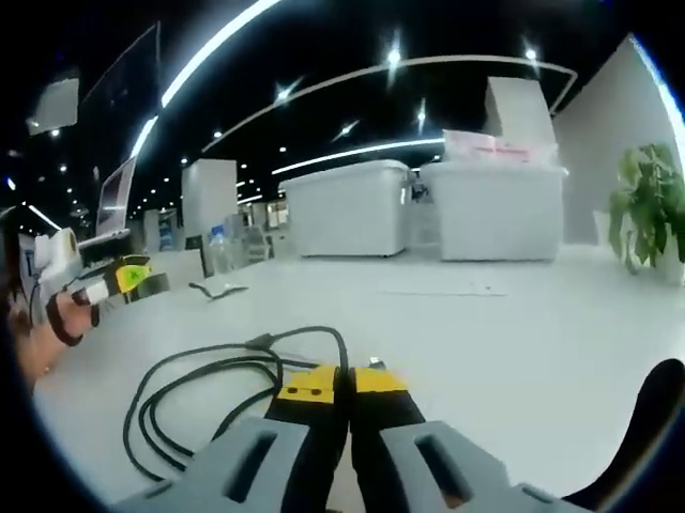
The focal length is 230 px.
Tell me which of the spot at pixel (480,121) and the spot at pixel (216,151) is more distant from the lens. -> spot at pixel (216,151)
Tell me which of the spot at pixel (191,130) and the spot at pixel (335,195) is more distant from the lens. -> spot at pixel (191,130)
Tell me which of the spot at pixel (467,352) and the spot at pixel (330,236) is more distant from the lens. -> spot at pixel (330,236)
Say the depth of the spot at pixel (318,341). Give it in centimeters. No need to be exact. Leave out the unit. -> 23
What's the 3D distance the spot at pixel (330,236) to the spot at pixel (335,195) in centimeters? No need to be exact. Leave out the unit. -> 14
